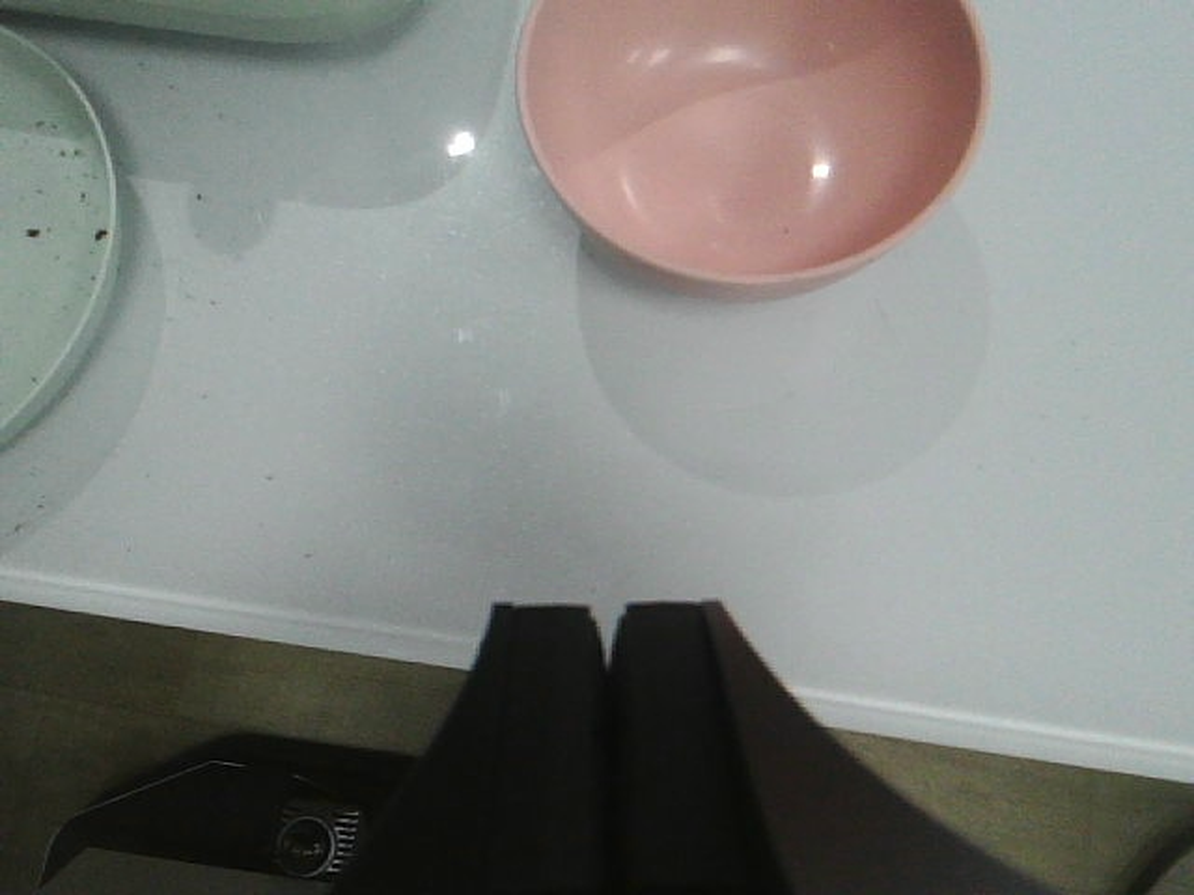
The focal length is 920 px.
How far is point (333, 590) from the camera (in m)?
0.288
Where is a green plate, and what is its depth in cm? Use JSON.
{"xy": [60, 232], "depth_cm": 31.8}
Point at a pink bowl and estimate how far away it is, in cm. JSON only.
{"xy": [743, 140], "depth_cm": 31.2}
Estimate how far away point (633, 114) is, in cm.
30.9
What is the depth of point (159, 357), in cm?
31.0
